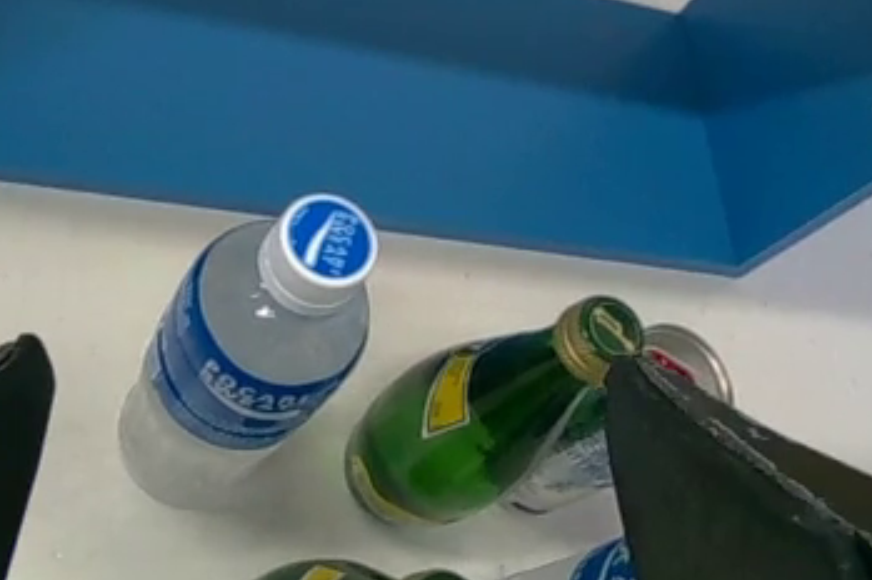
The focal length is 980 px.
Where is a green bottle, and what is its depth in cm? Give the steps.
Position in the image: (470, 418)
Edges: (441, 353), (540, 452)
Size in the image = √((540 - 441)² + (452 - 353)²) = 140 px
Real size ≈ 5.4 cm
Distance from the camera = focal length × real size / size in the image = 980 × 5.4 / 140 = 37.8 cm
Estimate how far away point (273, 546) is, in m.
0.439
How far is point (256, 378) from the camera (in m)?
0.301
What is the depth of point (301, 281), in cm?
27.1
